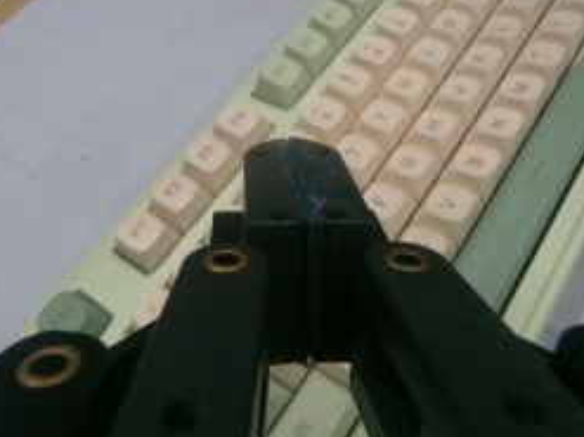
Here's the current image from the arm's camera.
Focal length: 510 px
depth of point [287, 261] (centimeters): 9
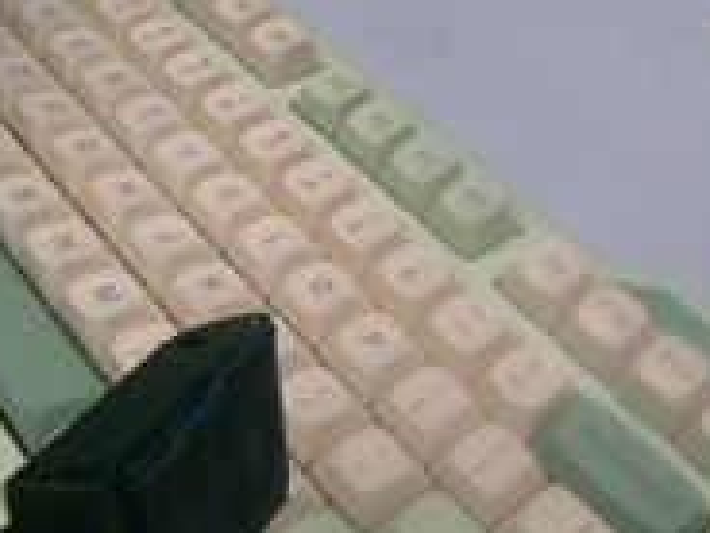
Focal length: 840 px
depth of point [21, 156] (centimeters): 22
